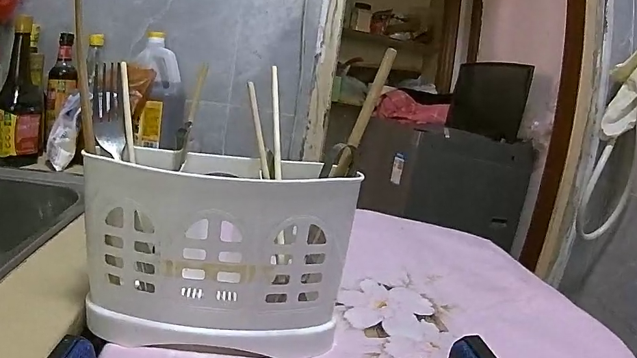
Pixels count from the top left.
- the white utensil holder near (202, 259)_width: 173 mm
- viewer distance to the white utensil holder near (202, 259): 254 mm
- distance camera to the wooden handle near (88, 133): 256 mm
